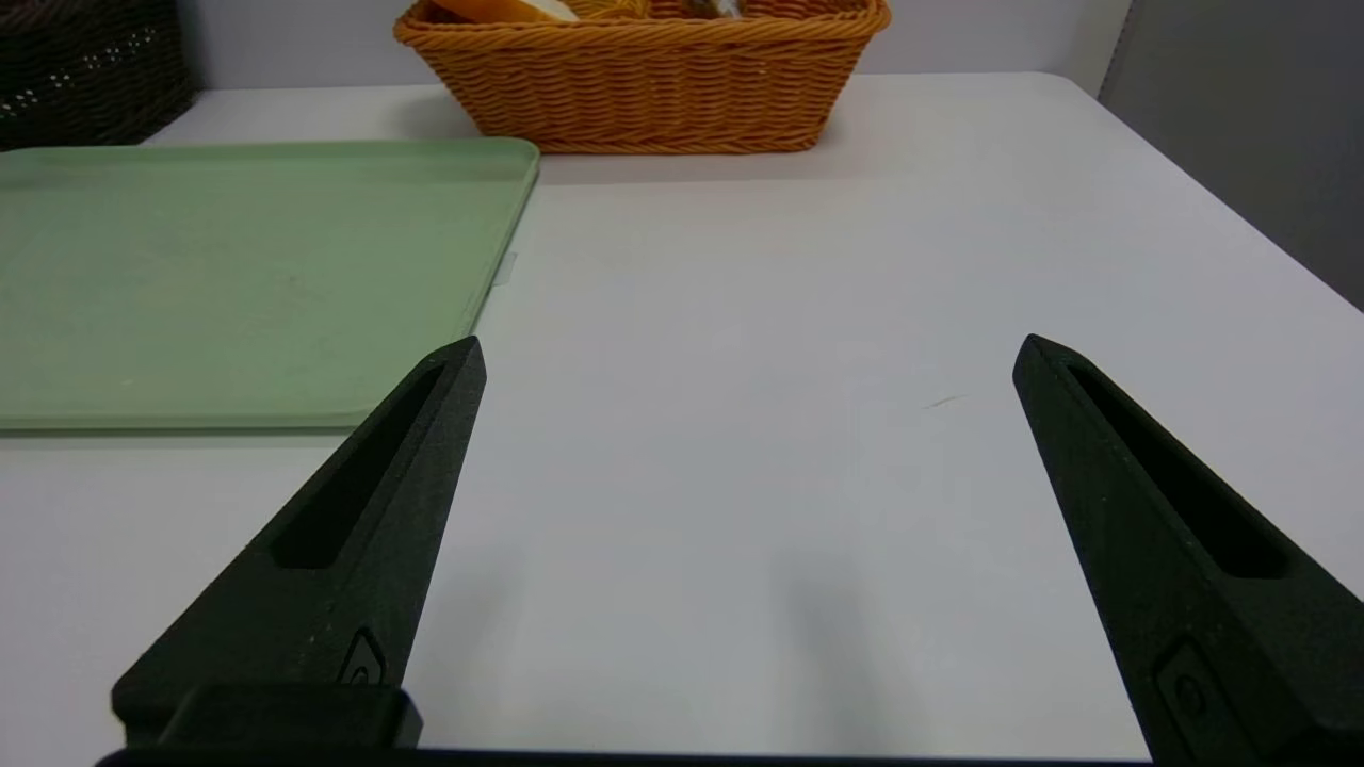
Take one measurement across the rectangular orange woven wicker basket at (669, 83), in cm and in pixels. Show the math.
Physical size ≈ 24.5 cm
Edges: (440, 77), (847, 77)
Size in the image = 847 - 440 = 407 px
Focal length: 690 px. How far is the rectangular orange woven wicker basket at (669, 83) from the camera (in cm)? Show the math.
Distance = focal length · physical size / size in the image = 690 · 24.5 / 407 = 41.5 cm
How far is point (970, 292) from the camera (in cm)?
33.1
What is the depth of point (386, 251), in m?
0.37
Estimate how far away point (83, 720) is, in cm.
18.7
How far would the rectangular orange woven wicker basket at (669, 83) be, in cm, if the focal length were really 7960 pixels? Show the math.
Distance = focal length · physical size / size in the image = 7960 · 24.5 / 407 = 479.2 cm
